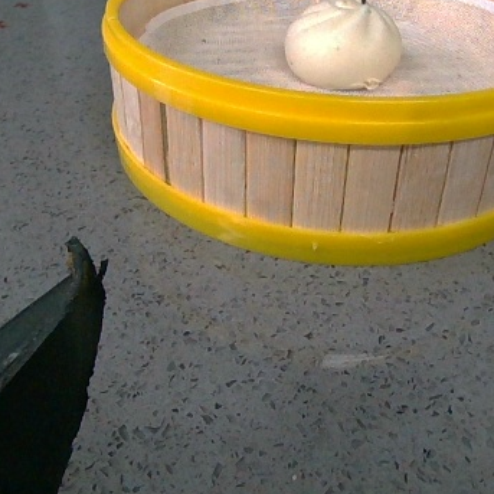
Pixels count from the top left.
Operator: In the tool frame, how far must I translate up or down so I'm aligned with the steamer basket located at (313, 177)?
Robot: down: 3.1 cm
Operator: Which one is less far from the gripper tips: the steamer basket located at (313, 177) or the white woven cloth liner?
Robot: the steamer basket
